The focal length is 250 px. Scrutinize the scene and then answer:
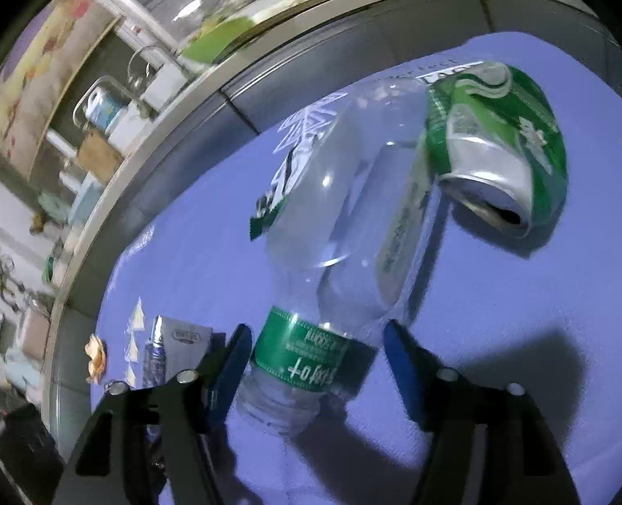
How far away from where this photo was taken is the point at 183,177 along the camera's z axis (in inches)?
21.08

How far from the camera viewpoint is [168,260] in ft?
1.017

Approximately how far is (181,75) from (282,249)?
3.279 feet

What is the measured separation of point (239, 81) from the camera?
1.356 feet

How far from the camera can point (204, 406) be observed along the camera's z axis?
0.065 metres

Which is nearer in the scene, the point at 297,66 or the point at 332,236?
the point at 332,236

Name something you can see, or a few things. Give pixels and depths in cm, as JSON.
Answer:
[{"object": "crushed green can", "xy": [502, 150], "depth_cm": 7.2}]

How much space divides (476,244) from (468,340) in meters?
0.052

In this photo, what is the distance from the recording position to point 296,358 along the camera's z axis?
3.50 inches

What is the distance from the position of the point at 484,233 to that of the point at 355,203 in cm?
8.0

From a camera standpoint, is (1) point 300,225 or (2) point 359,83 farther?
(2) point 359,83

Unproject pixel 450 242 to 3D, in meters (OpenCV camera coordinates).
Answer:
(0.077, -0.006, 0.123)

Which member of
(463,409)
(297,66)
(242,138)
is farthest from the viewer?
(242,138)

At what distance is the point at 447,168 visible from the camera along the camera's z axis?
94mm

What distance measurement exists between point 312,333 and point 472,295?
8.2 cm

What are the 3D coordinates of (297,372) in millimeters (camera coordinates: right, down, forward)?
(-5, 46, 88)

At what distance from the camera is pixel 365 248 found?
8.9cm

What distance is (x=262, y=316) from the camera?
0.560 feet
